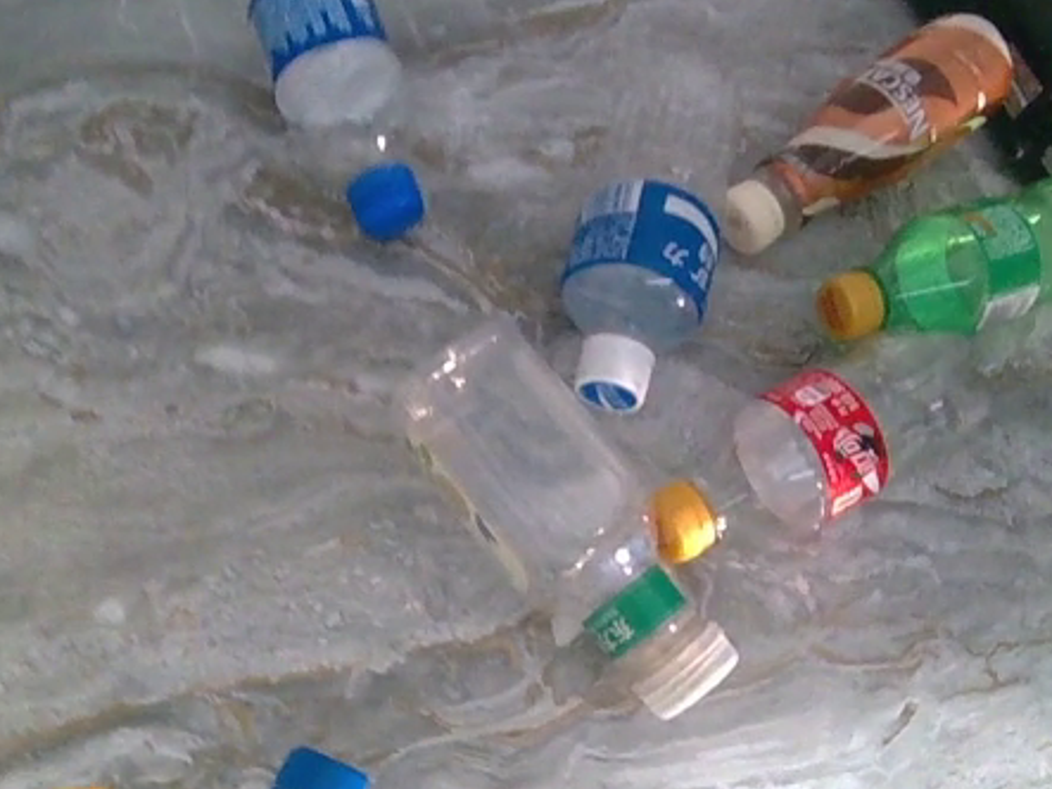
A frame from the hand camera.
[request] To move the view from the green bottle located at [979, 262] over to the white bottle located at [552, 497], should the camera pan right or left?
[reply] Left.
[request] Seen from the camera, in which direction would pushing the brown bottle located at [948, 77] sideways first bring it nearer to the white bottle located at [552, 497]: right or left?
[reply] Left.
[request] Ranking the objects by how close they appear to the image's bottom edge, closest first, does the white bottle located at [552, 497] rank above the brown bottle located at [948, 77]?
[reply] Yes.
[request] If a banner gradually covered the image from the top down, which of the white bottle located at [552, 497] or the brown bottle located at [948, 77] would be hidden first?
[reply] The brown bottle.
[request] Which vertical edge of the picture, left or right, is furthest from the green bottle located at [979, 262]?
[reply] Left.
